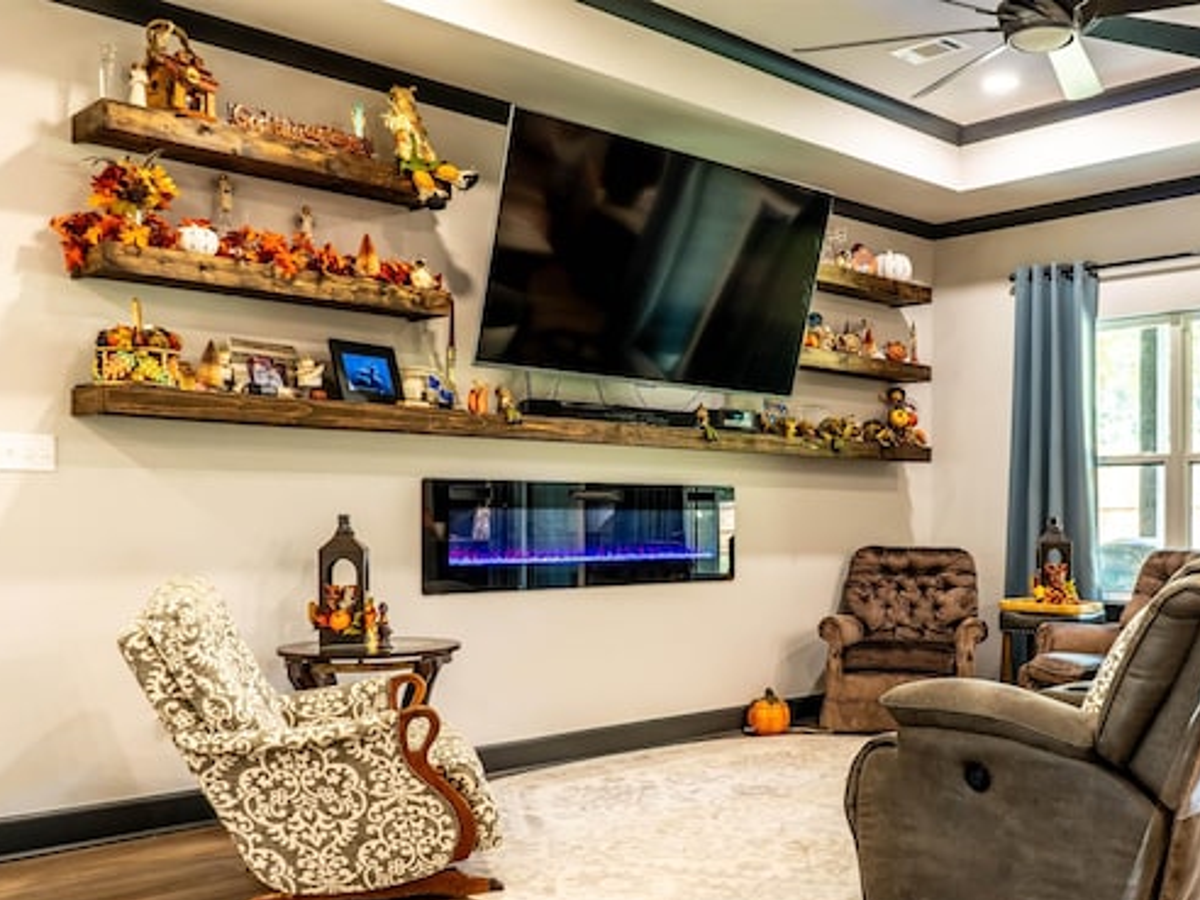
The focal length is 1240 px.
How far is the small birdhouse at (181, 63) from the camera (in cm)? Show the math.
Edge pixels: (172, 21), (172, 112)
True size ~ 29.7 cm
Size in pixels = 112 - 21 = 91 px
Depth = focal length * true size / size in pixels = 1240 * 29.7 / 91 = 404.7 cm
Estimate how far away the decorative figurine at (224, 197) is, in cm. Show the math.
Edge pixels: (223, 173), (223, 226)
True size ~ 18.3 cm
Size in pixels = 226 - 173 = 53 px
Depth = focal length * true size / size in pixels = 1240 * 18.3 / 53 = 428.2 cm
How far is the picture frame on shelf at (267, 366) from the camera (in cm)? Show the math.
Edge pixels: (225, 364), (300, 364)
True size ~ 26.2 cm
Size in pixels = 300 - 225 = 75 px
Depth = focal length * true size / size in pixels = 1240 * 26.2 / 75 = 433.2 cm
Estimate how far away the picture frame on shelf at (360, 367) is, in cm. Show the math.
Edge pixels: (331, 370), (400, 370)
True size ~ 25.3 cm
Size in pixels = 400 - 331 = 69 px
Depth = focal length * true size / size in pixels = 1240 * 25.3 / 69 = 454.7 cm
